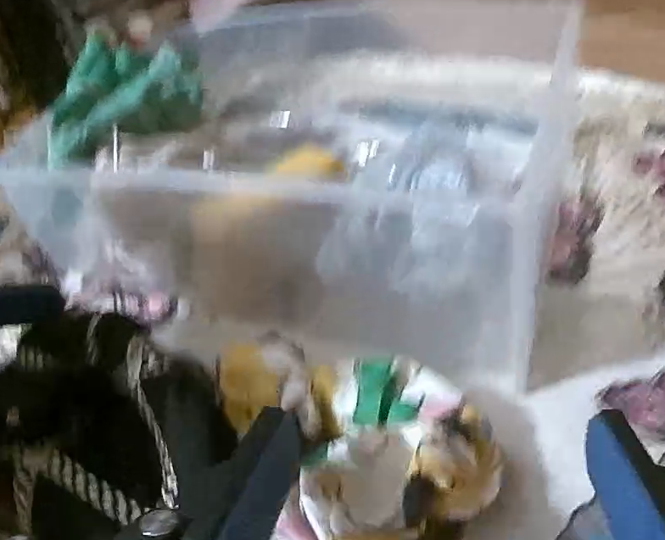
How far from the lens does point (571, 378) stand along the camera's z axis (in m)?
0.15

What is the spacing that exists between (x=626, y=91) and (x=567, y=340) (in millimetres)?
190

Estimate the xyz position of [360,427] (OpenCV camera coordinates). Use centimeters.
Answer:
(0.7, 4.2, 13.6)

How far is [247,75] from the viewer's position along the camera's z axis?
0.34 m

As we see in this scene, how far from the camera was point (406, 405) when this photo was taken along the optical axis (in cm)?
13.9

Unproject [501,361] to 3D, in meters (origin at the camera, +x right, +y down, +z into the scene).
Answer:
(0.051, 0.028, 0.153)

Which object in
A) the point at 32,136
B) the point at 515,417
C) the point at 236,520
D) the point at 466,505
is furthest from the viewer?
the point at 32,136

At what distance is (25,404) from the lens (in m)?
0.14

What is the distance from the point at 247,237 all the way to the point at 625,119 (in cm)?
21.1

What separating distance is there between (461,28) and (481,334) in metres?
0.17

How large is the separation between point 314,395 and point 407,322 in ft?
0.12

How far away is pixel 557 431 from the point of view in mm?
142

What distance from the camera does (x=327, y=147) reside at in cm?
29.0

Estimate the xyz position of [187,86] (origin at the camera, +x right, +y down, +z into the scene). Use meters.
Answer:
(-0.076, -0.091, 0.246)

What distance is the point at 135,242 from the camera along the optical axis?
0.20m

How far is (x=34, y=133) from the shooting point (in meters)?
0.24

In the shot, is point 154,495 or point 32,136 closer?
point 154,495

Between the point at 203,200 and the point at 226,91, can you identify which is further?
the point at 226,91

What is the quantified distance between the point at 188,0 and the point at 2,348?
0.28m

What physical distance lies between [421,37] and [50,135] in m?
0.20

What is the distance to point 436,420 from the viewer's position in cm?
13.0

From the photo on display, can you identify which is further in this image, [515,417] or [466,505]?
[515,417]

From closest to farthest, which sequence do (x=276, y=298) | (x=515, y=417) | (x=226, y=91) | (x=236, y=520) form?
1. (x=236, y=520)
2. (x=515, y=417)
3. (x=276, y=298)
4. (x=226, y=91)
